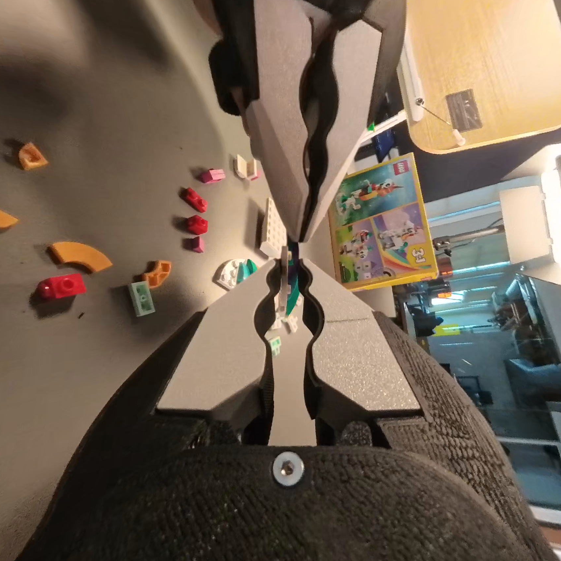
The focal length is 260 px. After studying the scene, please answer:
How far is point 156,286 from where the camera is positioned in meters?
0.141

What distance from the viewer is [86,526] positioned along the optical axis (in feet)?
0.144

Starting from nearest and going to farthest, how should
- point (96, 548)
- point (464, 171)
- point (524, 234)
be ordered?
point (96, 548) → point (524, 234) → point (464, 171)

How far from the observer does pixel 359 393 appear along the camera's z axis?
0.067 meters

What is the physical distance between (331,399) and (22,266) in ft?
0.380

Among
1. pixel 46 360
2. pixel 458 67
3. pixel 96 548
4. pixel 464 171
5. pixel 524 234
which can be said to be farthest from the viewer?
pixel 464 171

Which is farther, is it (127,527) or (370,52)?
(370,52)

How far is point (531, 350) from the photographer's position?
14.840ft

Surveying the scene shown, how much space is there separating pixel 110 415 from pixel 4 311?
6.3 cm

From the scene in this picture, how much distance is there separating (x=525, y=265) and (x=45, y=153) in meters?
0.852

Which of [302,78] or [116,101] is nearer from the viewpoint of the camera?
[302,78]

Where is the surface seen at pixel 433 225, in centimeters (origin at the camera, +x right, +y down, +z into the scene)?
(288.0, -100.8, 485.4)

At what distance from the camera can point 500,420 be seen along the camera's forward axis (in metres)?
4.569

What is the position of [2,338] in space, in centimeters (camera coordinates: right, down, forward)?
(-9.1, 2.0, 9.1)

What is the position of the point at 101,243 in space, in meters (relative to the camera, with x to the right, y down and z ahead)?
(-0.081, -0.016, 0.124)

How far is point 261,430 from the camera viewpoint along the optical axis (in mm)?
185

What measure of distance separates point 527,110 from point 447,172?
1718 millimetres

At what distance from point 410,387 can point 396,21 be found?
163 millimetres

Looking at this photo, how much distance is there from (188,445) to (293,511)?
26 millimetres

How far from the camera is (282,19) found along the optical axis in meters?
0.107

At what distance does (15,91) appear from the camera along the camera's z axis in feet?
0.355

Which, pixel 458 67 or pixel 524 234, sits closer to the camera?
pixel 458 67

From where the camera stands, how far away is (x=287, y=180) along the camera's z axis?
12.3 cm
